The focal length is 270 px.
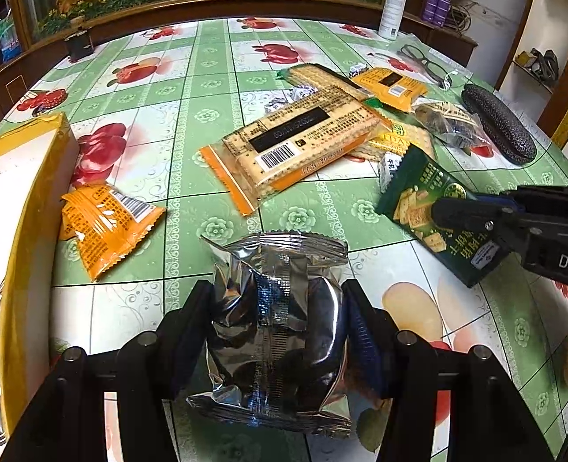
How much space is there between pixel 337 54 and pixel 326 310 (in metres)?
0.404

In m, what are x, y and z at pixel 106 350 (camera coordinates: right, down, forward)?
(-0.094, 0.066, 0.113)

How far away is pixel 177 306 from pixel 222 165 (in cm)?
9.5

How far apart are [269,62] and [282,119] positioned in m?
0.192

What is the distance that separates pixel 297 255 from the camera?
111mm

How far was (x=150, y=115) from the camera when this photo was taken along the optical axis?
22.5 centimetres

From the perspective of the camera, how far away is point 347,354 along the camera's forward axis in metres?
0.096

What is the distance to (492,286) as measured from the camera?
153 millimetres

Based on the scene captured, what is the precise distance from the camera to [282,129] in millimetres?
177

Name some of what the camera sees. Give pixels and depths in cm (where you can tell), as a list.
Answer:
- large cracker pack (294, 146): 17.0 cm
- yellow box (25, 208)
- small orange packet (105, 221): 13.5 cm
- crumpled silver snack bag (277, 336): 9.6 cm

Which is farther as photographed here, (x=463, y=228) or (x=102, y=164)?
(x=102, y=164)

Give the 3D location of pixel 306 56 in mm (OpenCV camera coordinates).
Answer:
(34, -249, 333)

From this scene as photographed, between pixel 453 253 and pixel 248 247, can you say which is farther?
pixel 453 253

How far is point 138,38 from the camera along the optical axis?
38.2 centimetres

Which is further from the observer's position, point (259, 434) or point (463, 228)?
point (463, 228)

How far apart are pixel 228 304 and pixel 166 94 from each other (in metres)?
0.252

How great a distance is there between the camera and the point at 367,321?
0.087 meters

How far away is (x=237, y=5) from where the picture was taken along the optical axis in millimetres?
852
